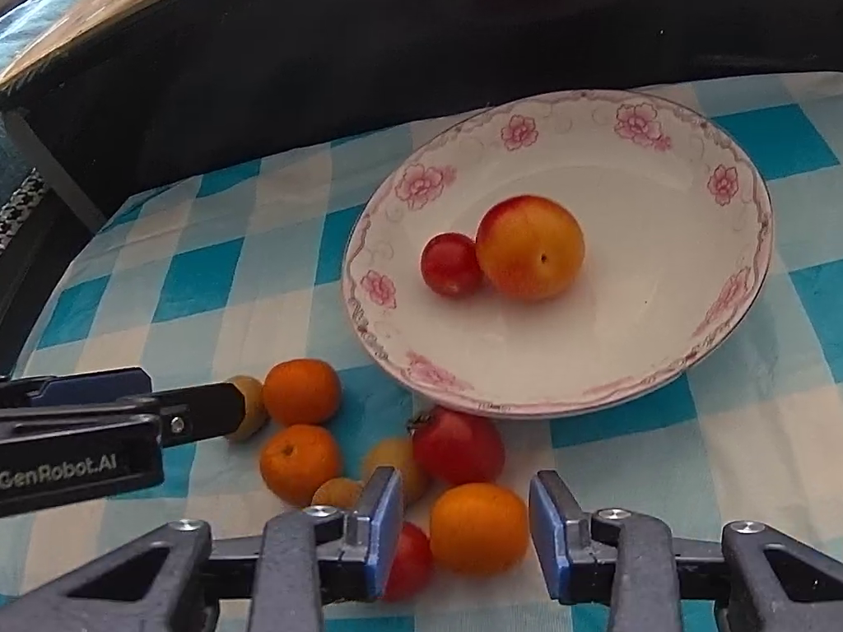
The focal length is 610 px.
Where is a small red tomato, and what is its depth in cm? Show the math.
Location: (450, 262)
Edges: (441, 235), (459, 299)
Size in the image = √((459 - 441)² + (299 - 235)²) = 66 px
Real size ≈ 2.9 cm
Depth = focal length · real size / size in the image = 610 · 2.9 / 66 = 26.8 cm
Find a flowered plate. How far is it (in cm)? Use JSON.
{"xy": [745, 230], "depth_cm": 22.1}
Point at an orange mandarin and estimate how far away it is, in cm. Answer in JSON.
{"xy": [480, 528], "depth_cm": 19.0}
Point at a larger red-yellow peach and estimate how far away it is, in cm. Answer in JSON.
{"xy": [531, 247], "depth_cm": 23.4}
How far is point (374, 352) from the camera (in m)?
0.231
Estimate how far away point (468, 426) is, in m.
0.207
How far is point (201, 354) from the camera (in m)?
0.308
